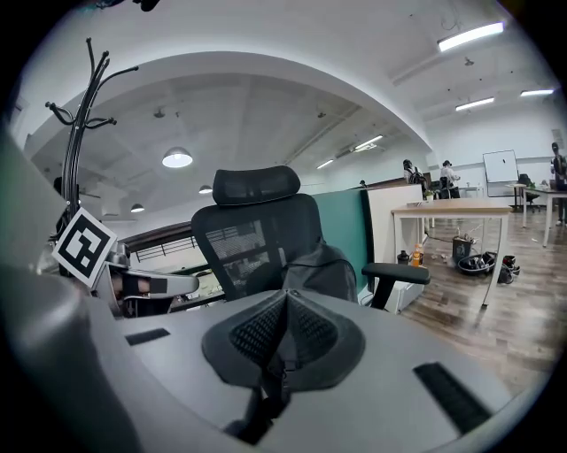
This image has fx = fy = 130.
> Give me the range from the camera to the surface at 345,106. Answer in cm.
259.2
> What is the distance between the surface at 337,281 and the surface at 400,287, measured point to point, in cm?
83.9
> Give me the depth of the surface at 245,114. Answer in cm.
254.6
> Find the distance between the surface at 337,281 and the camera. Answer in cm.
30.1
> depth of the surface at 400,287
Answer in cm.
71.8
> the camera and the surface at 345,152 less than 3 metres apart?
No
